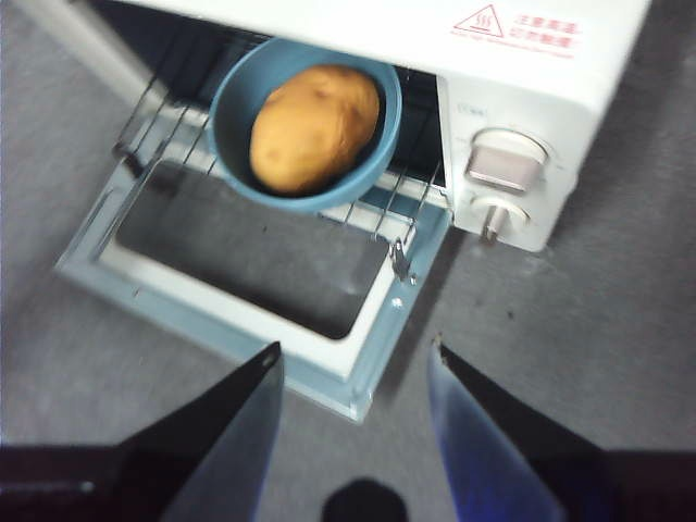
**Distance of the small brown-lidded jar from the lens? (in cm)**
This image doesn't seem to have a small brown-lidded jar in it.

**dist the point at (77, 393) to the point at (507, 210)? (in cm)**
Approximately 37.8 cm.

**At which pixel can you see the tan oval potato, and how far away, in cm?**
(313, 127), 27.3 cm

